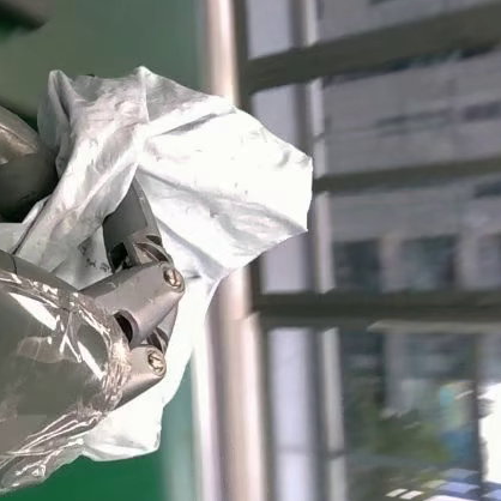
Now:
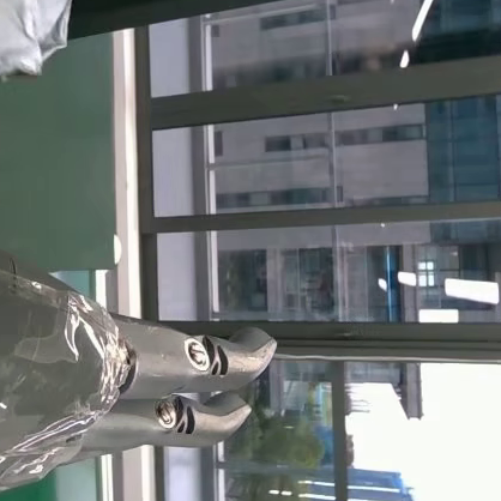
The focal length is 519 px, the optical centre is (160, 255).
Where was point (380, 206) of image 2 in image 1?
out of view
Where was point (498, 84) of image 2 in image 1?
out of view
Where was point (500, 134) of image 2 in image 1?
out of view
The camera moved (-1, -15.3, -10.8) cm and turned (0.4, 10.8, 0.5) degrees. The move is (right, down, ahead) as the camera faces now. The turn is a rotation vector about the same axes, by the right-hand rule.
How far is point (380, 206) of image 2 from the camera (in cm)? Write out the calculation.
In image 1: out of view, so can't triangulate
Depth by eye ≈ 220.9 cm
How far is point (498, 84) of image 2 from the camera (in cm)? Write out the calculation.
In image 1: out of view, so can't triangulate
Depth by eye ≈ 202.4 cm
